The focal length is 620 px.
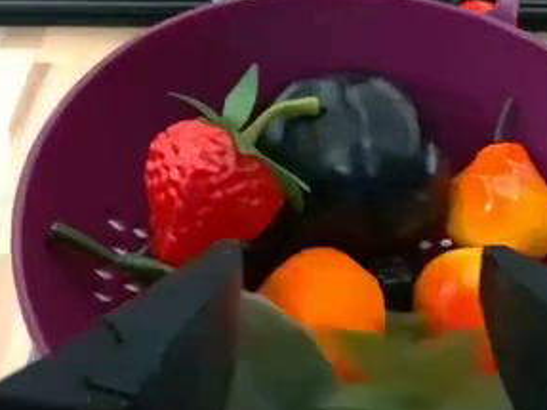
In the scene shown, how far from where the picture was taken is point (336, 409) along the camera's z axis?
13.0 cm

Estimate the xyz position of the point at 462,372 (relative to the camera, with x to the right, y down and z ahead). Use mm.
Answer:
(38, 34, 126)

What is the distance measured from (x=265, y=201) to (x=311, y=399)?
0.045 meters

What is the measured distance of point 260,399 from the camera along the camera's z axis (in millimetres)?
130

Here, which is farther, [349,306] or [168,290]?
[349,306]

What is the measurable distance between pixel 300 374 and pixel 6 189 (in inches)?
13.19

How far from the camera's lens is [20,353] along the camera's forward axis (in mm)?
341

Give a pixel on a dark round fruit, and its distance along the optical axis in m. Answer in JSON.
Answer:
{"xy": [347, 155], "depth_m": 0.159}

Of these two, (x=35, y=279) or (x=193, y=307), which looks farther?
(x=35, y=279)

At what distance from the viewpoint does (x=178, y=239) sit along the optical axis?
0.471ft

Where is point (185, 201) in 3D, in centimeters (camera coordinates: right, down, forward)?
(-1.9, -0.1, 14.1)

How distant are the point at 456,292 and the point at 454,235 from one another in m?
0.024

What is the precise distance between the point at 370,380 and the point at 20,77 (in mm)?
431

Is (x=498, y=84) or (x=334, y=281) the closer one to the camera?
(x=334, y=281)

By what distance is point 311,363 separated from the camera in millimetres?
131

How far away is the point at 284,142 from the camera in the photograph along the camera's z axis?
0.159 metres

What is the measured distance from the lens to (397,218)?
16.1cm

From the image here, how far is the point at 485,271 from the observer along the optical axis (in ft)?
0.346
